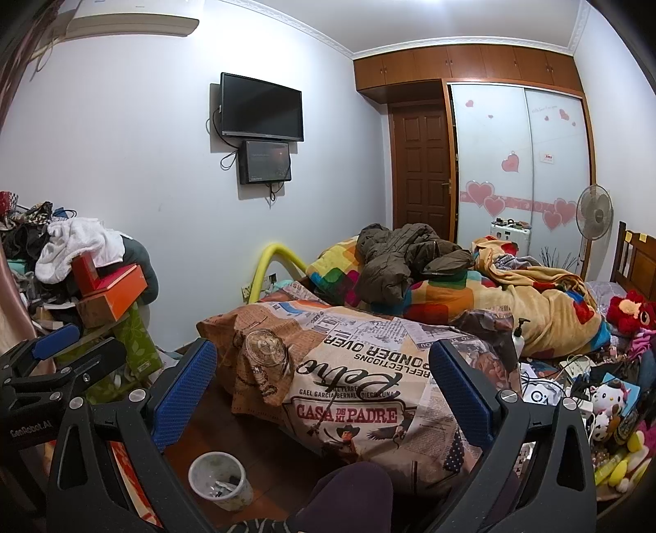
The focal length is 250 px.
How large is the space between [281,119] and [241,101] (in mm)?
353

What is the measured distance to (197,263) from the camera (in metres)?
1.359

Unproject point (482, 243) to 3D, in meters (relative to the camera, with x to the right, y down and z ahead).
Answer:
(0.878, -0.150, 1.158)

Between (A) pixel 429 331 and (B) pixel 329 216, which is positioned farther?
(B) pixel 329 216

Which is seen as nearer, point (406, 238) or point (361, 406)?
point (361, 406)

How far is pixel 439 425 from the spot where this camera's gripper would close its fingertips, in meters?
0.479

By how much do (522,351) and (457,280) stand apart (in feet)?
1.237

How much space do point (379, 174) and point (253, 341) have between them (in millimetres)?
2872

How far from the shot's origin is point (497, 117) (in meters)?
1.599

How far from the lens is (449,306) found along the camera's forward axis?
0.801 meters

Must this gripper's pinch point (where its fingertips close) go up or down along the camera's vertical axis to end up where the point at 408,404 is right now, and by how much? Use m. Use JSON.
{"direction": "down", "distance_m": 0.258}

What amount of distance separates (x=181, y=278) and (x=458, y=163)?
97.70 inches

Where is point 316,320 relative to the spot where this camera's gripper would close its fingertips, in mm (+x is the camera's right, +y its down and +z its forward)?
(-14, 135, 730)

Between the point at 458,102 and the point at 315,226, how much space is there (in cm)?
190.5

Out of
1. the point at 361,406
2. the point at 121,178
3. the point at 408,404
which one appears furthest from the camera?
the point at 121,178

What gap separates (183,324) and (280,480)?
1043mm

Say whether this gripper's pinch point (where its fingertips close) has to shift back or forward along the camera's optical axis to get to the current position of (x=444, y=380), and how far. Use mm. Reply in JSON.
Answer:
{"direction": "back", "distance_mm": 28}

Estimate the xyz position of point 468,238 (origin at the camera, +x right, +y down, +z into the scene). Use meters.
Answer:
(1.447, -0.314, 2.149)

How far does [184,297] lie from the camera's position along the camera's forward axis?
1.322 m

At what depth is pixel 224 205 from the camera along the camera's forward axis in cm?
144.2

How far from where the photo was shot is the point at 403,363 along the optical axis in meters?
0.604

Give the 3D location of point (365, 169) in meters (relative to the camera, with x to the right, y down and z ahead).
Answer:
(0.512, -1.158, 2.688)

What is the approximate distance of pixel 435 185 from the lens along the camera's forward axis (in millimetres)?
2764

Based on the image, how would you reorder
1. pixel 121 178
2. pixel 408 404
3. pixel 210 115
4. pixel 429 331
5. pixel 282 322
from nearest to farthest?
pixel 408 404
pixel 429 331
pixel 282 322
pixel 121 178
pixel 210 115

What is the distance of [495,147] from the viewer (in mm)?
1717

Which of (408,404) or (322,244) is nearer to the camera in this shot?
(408,404)

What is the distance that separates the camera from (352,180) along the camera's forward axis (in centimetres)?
251.6
